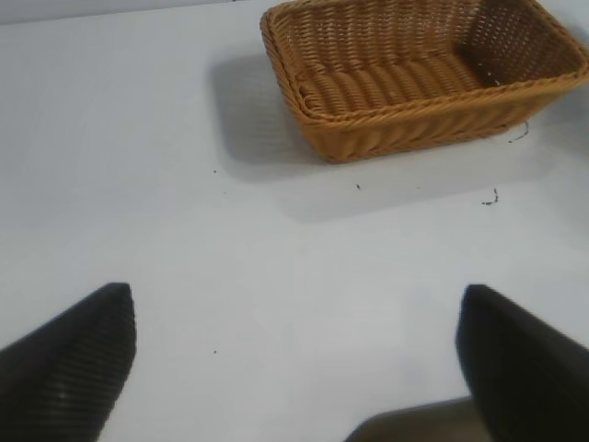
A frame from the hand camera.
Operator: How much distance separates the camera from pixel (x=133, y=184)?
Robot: About 16.9 in
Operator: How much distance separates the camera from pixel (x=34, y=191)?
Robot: About 16.7 in
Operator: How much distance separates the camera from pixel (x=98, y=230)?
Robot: About 15.8 in
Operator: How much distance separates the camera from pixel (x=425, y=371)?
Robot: About 13.1 in
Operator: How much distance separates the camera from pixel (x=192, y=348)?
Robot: About 13.4 in
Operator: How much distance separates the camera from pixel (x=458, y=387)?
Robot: About 13.1 in
